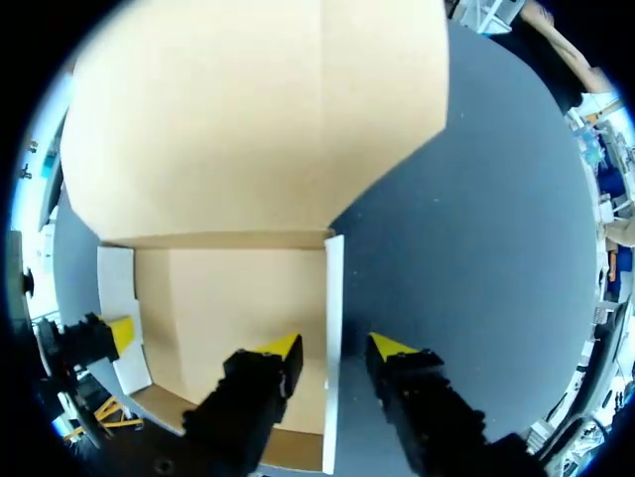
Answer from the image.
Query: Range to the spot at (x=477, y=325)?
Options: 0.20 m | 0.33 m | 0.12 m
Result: 0.12 m
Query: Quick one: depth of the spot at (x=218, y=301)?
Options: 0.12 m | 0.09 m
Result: 0.12 m
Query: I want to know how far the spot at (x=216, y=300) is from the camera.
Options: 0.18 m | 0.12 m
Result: 0.12 m
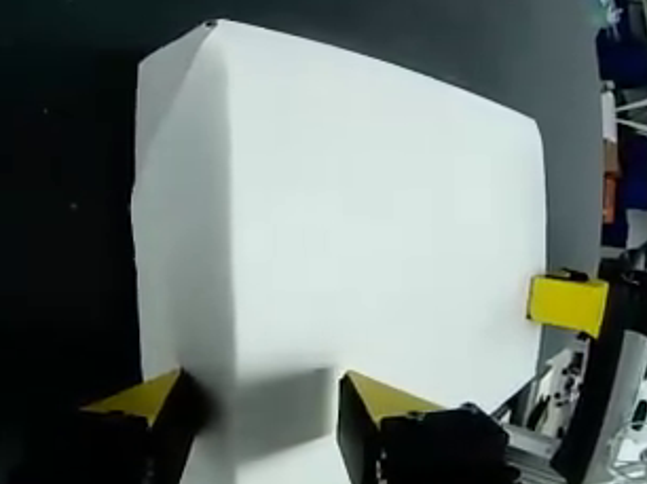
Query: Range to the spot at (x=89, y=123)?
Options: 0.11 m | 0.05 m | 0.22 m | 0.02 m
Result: 0.11 m
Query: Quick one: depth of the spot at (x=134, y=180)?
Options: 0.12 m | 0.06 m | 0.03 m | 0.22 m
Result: 0.12 m
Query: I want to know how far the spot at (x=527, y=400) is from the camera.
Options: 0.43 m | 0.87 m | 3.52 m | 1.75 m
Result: 1.75 m
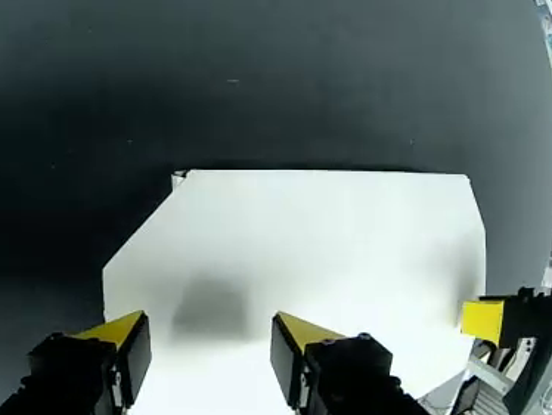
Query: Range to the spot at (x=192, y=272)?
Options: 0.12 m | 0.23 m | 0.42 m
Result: 0.12 m
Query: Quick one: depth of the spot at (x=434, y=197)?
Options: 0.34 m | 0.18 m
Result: 0.18 m
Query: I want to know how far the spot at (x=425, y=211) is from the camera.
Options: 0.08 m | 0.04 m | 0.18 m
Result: 0.18 m
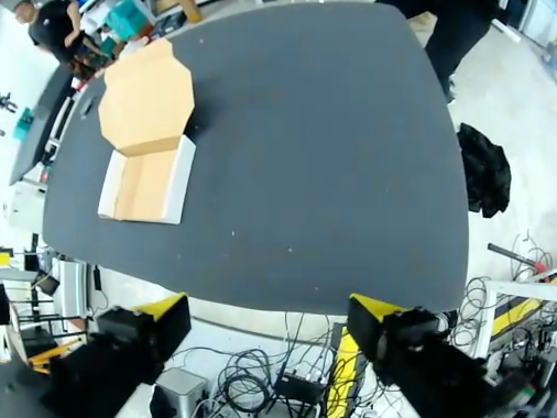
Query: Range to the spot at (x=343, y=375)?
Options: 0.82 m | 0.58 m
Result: 0.82 m
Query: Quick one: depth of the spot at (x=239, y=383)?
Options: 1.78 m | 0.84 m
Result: 0.84 m
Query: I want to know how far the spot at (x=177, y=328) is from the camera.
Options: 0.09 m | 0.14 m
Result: 0.09 m
